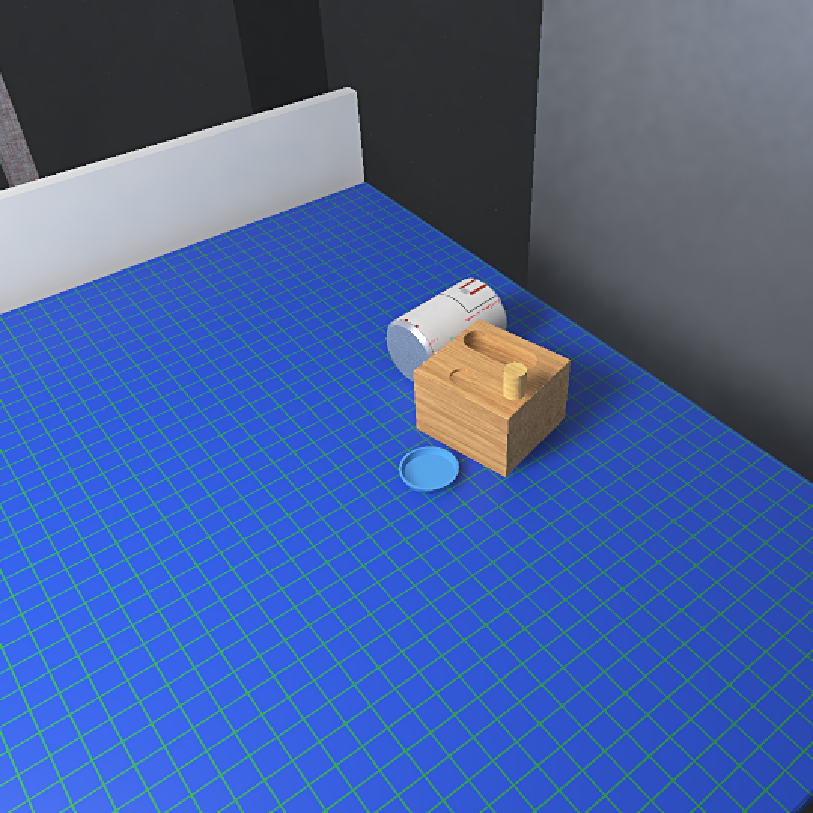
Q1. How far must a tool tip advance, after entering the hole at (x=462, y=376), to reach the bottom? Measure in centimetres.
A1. 0.3 cm

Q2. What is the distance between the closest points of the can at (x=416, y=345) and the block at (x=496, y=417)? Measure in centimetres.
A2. 0.5 cm

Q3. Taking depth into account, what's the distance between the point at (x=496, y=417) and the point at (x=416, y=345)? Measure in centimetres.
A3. 13.8 cm

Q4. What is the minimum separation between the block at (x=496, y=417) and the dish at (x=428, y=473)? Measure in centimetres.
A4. 1.2 cm

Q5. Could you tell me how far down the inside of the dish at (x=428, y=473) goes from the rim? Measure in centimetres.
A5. 0.6 cm

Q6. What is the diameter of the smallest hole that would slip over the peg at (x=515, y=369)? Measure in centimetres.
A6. 2.0 cm

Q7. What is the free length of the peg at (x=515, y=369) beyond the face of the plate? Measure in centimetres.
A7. 2.7 cm

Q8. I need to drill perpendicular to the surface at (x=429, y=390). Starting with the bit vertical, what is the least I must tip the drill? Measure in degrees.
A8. 90 deg

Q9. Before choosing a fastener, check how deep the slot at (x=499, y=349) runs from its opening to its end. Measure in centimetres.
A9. 1.4 cm

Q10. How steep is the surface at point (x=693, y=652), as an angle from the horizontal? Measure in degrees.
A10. 0 deg

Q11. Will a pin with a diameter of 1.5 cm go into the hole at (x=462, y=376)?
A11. yes

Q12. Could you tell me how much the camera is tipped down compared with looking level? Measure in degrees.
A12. 42 deg

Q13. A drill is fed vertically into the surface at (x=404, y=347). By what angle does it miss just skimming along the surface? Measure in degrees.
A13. 0 deg

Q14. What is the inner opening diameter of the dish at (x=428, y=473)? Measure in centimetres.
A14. 5.1 cm

